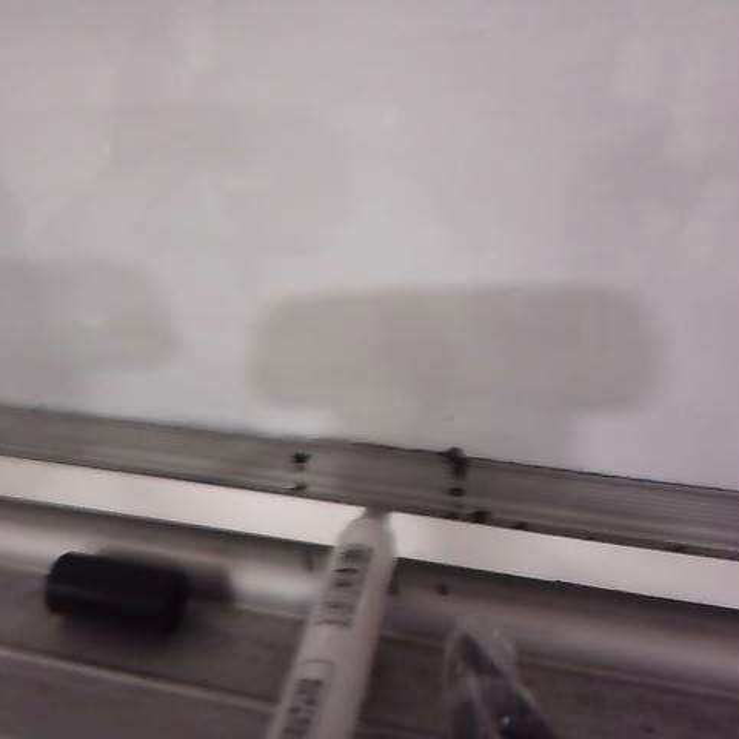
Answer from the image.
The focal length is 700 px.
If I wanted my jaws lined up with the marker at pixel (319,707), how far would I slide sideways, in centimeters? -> For the marker at pixel (319,707): 1.6cm to the right.
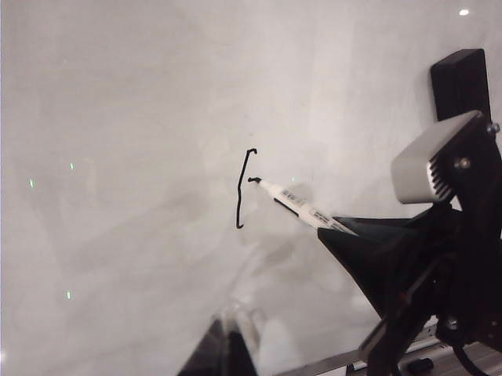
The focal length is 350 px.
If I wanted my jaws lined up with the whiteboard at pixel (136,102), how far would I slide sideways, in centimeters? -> For the whiteboard at pixel (136,102): 8.3cm to the left.
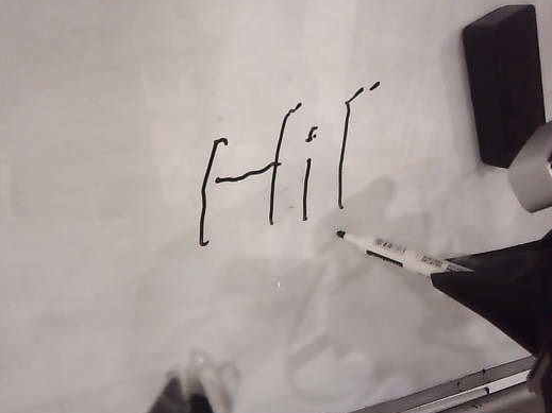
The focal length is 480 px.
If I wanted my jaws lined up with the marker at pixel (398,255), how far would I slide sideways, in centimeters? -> For the marker at pixel (398,255): 12.8cm to the right.
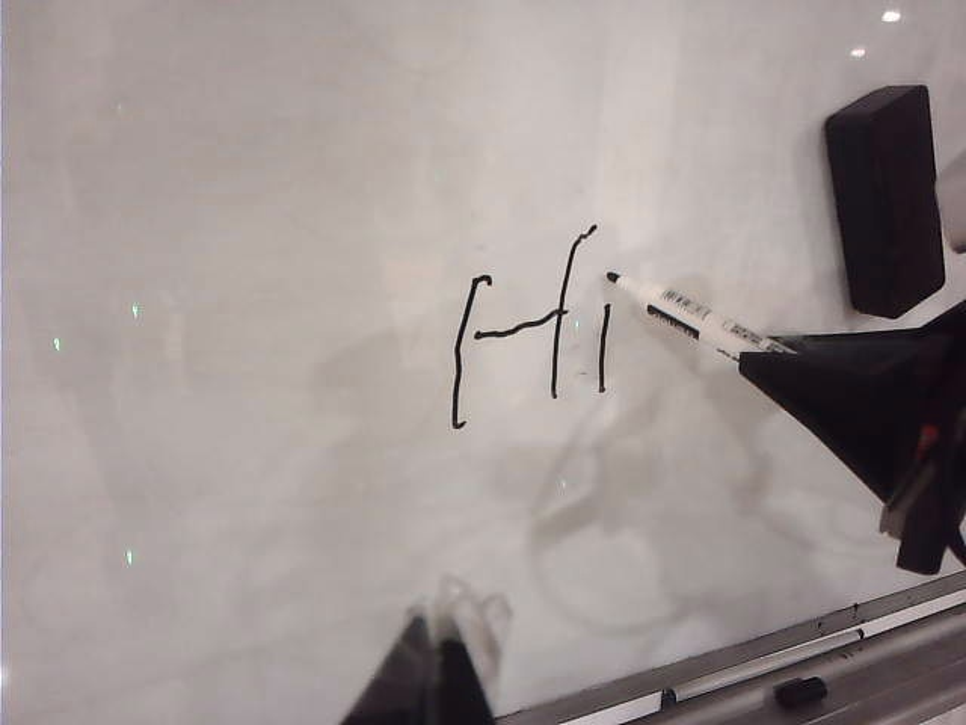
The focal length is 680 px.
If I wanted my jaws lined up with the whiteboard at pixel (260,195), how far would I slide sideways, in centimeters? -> For the whiteboard at pixel (260,195): 8.5cm to the left.
